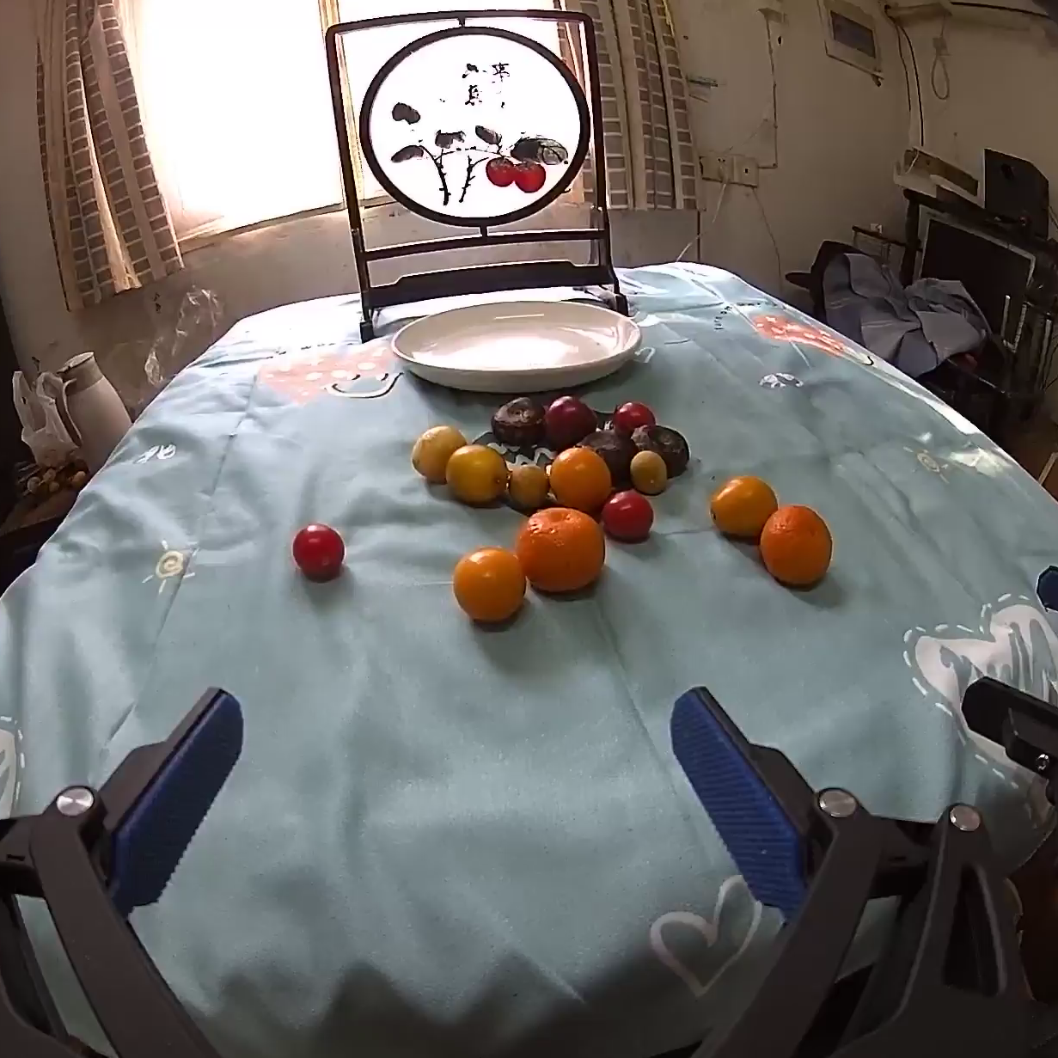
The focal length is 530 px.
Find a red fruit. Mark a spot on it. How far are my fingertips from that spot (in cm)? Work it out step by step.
Where the fingertips would meet: pixel (453, 677), depth: about 13.1 cm
Red fruit: pixel (318, 551), depth: about 29.0 cm
Forward = object depth - fingertip depth = 29.0 - 13.1 = 15.9 cm
Right of the fingertips: about -7.6 cm
Down from the fingertips: about -2.8 cm
Straight-line distance = sqrt(forward^2 + right^2 + down^2) = sqrt(15.9^2 + (-7.6)^2 + (-2.8)^2) = 17.8 cm
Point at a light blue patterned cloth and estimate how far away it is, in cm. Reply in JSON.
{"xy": [456, 873], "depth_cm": 15.6}
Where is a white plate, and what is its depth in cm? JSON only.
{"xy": [495, 345], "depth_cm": 55.2}
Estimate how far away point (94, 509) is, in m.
0.37
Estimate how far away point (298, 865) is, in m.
0.16
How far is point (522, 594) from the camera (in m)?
0.25
